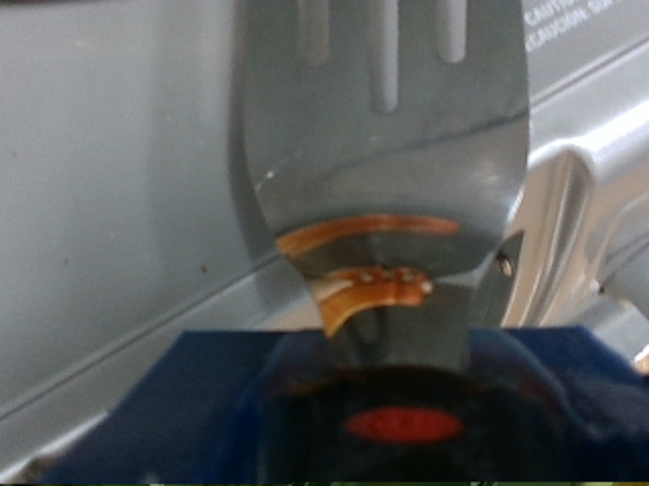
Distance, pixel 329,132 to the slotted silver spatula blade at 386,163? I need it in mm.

Roughly 11 mm.

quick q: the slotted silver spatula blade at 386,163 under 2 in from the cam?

No.

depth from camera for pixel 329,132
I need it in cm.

Roughly 10.1 cm.

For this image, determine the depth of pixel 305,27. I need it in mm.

Roughly 103 mm.

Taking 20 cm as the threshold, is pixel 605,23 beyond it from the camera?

No.

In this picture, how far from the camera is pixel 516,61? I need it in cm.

Roughly 10.2 cm.

